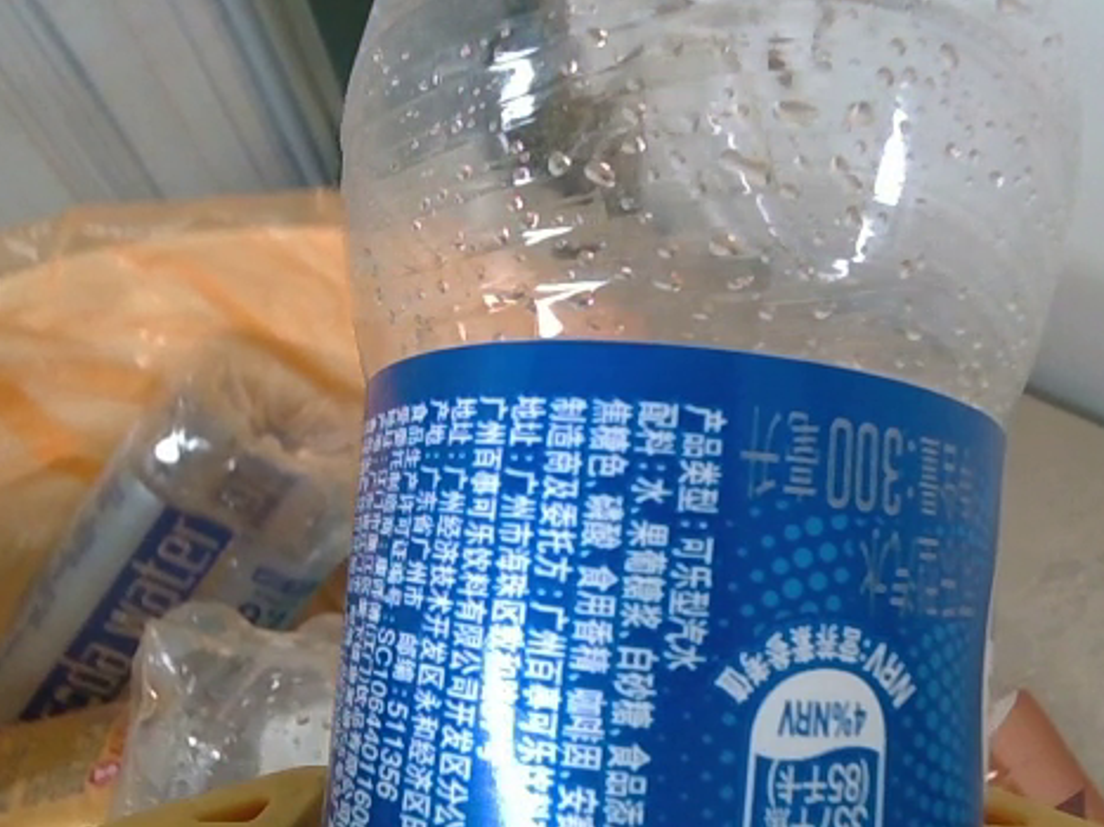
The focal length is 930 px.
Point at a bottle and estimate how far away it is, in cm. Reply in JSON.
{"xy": [705, 187], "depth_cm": 6.6}
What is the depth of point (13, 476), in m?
0.241
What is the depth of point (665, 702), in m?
0.055
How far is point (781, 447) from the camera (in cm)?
5.8
